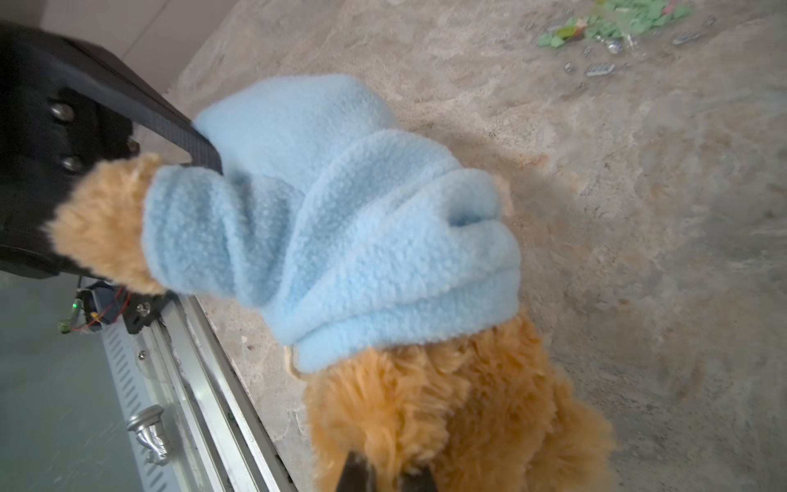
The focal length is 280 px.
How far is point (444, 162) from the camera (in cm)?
10.3
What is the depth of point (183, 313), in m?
0.330
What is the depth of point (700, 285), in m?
0.173
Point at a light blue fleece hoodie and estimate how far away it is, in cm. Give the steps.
Location: (345, 228)
Endpoints: (272, 332), (414, 134)
Apparent span = sqrt((414 - 272)^2 + (332 - 134)^2) = 244 px
True span ≈ 8.6 cm
Depth = focal length * true span / apparent span = 280 * 8.6 / 244 = 9.9 cm
